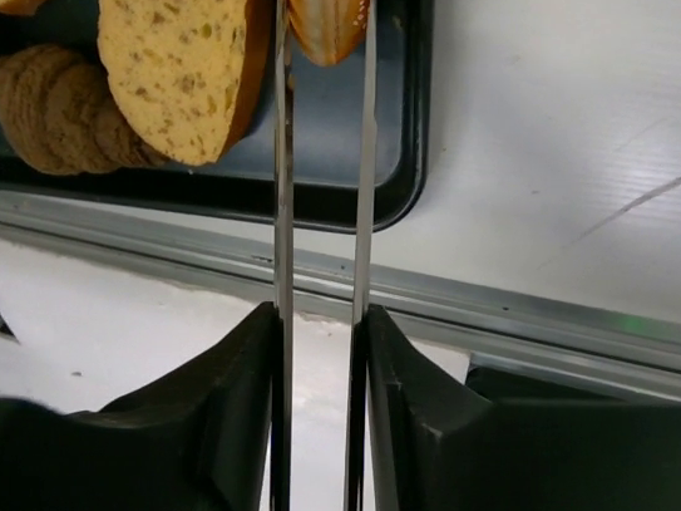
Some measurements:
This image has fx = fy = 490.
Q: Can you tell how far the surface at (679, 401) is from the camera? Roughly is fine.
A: 27 cm
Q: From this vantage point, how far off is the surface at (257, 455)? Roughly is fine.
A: 12 cm
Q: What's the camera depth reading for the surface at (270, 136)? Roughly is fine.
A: 26 cm
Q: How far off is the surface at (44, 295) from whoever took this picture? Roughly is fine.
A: 41 cm
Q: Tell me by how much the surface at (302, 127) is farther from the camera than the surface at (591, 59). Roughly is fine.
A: 6 cm
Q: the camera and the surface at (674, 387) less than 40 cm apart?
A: yes
